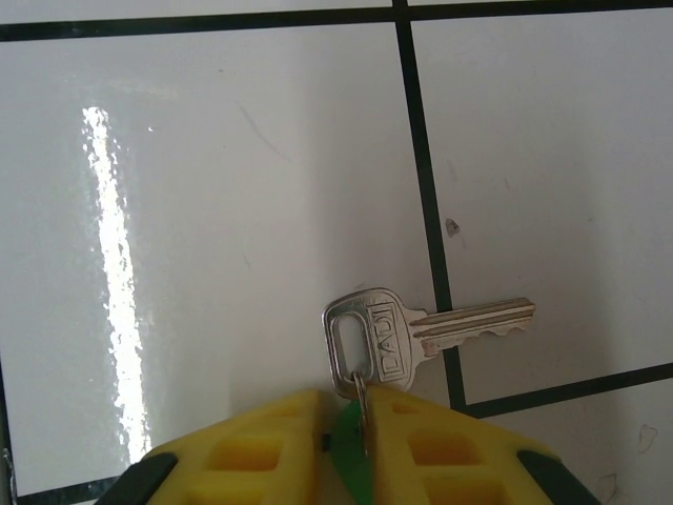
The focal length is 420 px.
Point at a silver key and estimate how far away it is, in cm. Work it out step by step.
Position in the image: (405, 337)
Edge pixels: (328, 349), (532, 316)
Apparent size = sqrt((532 - 328)^2 + (349 - 316)^2) = 207 px
Physical size: about 5.2 cm
Distance = focal length * physical size / apparent size = 420 * 5.2 / 207 = 10.6 cm
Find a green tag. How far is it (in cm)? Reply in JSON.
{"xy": [351, 463], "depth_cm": 9.4}
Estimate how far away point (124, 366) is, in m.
0.090
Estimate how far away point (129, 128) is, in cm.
9.2
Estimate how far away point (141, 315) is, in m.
0.091
